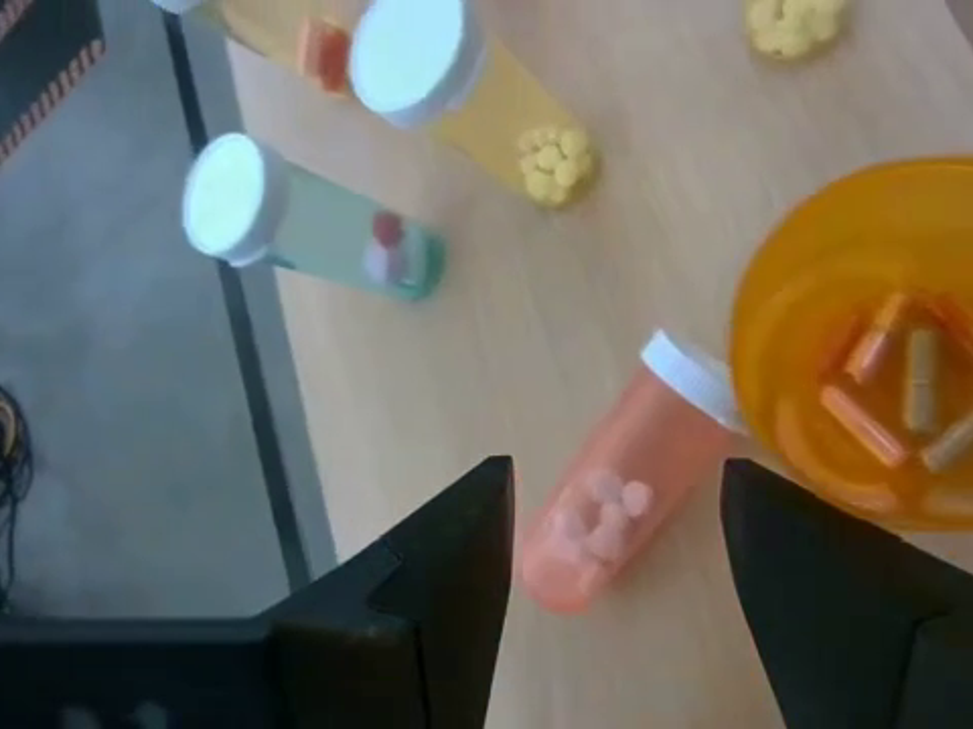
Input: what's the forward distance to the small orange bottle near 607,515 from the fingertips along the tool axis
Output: 2.7 centimeters or so.
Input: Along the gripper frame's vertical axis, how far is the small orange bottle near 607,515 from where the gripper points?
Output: Shift 2.3 centimeters down.
